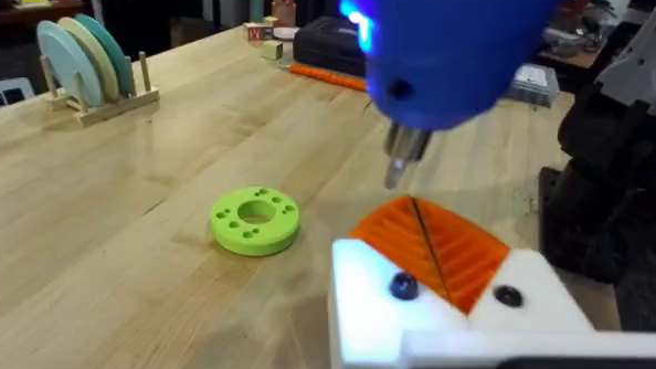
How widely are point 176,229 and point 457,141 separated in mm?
428

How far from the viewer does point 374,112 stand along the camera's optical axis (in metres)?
0.672

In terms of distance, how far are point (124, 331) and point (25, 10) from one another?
1405 mm

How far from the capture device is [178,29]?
2364mm

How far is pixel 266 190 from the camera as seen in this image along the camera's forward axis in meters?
0.428

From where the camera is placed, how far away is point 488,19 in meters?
0.071

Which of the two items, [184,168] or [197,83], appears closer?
[184,168]

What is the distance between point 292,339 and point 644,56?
1.180 feet

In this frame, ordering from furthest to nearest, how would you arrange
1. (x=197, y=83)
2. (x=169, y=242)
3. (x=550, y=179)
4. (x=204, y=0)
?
1. (x=204, y=0)
2. (x=197, y=83)
3. (x=550, y=179)
4. (x=169, y=242)

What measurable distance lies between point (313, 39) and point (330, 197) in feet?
1.426

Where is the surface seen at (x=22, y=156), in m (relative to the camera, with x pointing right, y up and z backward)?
(-0.356, 0.033, -0.459)

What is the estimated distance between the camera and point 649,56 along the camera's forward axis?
0.327 metres

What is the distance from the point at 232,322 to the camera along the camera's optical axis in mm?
317

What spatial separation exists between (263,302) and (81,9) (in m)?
1.504

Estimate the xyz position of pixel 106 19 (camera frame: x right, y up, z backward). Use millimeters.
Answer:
(-1324, 987, -2373)

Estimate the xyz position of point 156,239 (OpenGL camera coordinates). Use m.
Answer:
(-0.164, -0.052, -0.379)

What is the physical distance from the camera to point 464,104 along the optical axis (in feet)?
0.282

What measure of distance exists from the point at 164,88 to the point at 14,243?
1.191ft

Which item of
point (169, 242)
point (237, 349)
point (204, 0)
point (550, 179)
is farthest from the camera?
point (204, 0)

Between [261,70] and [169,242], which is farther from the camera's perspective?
[261,70]

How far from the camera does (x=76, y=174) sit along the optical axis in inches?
17.47

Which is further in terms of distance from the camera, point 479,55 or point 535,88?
point 535,88

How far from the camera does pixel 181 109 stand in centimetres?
59.6
